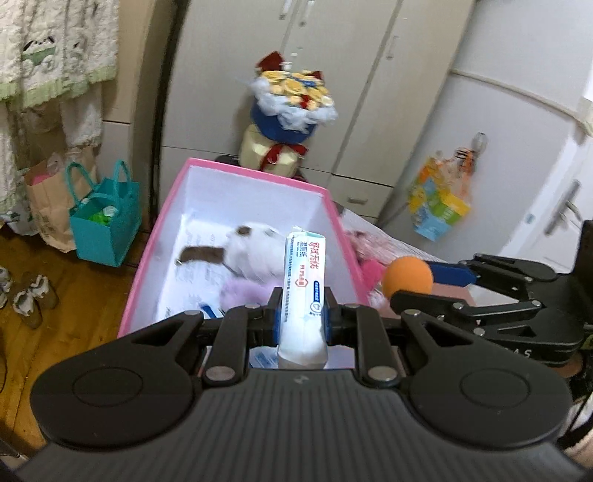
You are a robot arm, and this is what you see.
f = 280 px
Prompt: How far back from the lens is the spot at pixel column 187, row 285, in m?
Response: roughly 0.318 metres

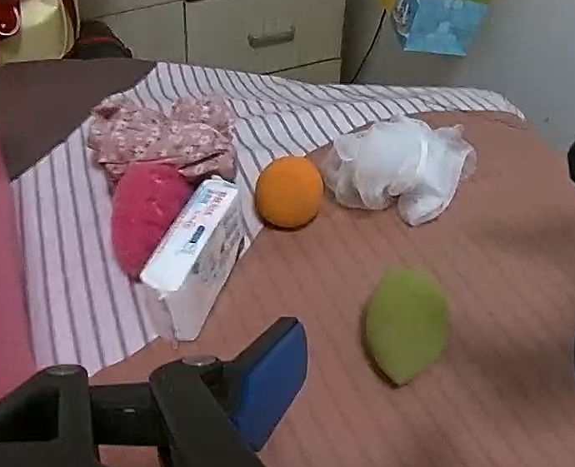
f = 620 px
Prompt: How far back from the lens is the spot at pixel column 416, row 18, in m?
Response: roughly 0.791 metres

